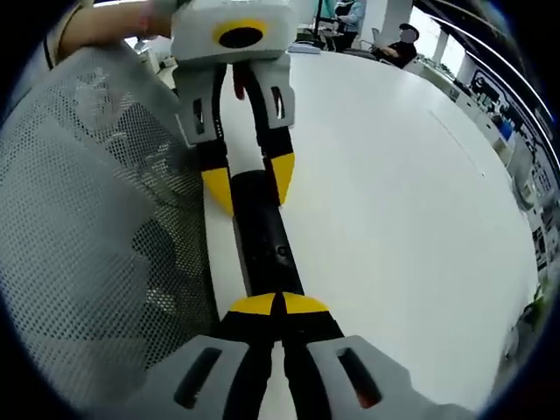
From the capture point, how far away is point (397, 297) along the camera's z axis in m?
0.14

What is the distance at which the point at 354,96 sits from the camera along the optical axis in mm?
302

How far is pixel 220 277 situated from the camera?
0.15 meters

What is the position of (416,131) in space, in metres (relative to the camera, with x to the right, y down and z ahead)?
(0.275, -0.156, 0.263)

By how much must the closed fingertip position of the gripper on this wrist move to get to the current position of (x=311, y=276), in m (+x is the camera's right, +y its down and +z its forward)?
(0.018, 0.001, 0.023)

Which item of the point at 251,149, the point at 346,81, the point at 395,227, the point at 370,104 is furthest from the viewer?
the point at 346,81

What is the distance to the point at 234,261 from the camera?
0.15m

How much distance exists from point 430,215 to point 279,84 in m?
0.23

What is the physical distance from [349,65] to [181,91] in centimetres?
59.0

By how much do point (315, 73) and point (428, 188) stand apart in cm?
37.1

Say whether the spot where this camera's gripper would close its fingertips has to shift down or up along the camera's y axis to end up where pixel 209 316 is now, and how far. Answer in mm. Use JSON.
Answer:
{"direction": "down", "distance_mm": 38}

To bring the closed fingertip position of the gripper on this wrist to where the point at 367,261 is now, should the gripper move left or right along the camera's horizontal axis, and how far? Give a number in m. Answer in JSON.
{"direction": "right", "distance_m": 0.073}

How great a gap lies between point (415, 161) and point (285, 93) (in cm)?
23.1

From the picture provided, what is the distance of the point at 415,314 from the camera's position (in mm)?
127

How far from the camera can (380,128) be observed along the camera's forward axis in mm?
253

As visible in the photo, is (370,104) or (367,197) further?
(370,104)

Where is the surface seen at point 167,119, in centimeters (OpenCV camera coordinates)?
(-14.0, -11.6, 18.2)

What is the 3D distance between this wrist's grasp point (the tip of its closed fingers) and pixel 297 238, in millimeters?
49

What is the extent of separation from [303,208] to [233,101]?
0.788 ft

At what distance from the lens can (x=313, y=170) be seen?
0.667ft

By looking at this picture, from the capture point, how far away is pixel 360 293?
14.2 centimetres

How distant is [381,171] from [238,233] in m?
0.19

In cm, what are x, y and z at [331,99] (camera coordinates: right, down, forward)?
(9.8, -20.7, 28.8)

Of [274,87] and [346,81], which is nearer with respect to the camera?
[274,87]

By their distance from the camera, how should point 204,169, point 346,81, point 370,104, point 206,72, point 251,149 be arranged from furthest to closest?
point 346,81 → point 370,104 → point 251,149 → point 204,169 → point 206,72

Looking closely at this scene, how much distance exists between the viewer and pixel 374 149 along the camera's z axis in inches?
8.90

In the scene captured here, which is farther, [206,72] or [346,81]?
[346,81]
